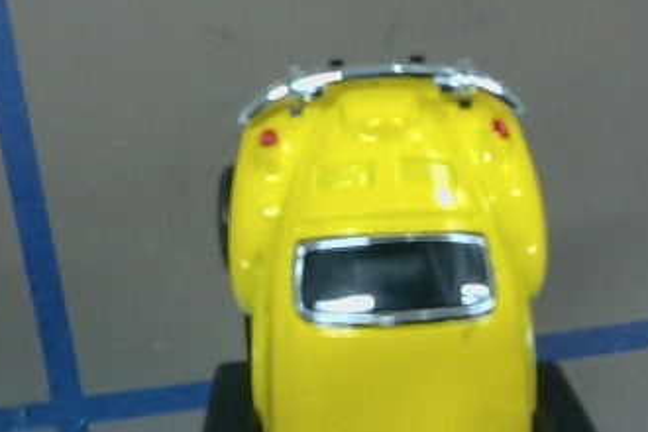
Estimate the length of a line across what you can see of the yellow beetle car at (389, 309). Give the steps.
Physical size ≈ 3.9 cm
Endpoints: (242, 309), (529, 309)
Size in pixels = 529 − 242 = 287 px
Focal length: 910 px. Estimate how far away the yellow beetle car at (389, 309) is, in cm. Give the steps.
Depth = focal length × physical size ÷ size in pixels = 910 × 3.9 ÷ 287 = 12.4 cm
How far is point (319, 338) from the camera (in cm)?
11.4
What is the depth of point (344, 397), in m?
0.114
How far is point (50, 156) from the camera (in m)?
0.272
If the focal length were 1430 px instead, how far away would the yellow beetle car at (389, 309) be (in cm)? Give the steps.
Depth = focal length × physical size ÷ size in pixels = 1430 × 3.9 ÷ 287 = 19.4 cm
